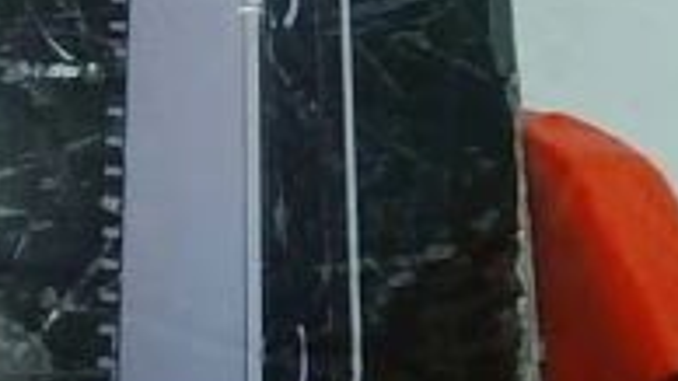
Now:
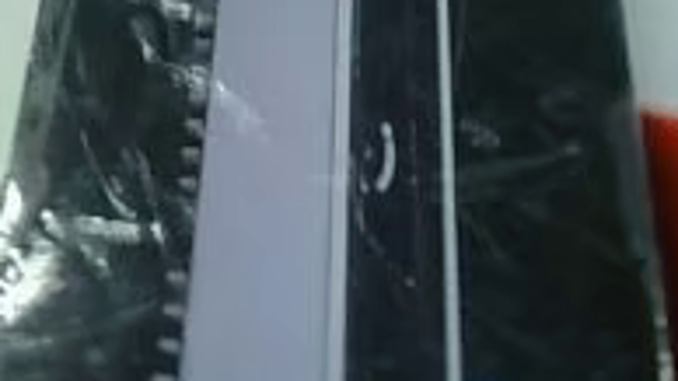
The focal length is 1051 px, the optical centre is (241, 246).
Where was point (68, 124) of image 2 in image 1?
moved
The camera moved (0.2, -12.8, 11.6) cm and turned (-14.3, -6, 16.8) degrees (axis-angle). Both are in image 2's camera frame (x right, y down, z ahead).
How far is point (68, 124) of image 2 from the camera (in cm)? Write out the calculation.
In image 1: it moved, so can't triangulate
Estimated depth: about 10.1 cm
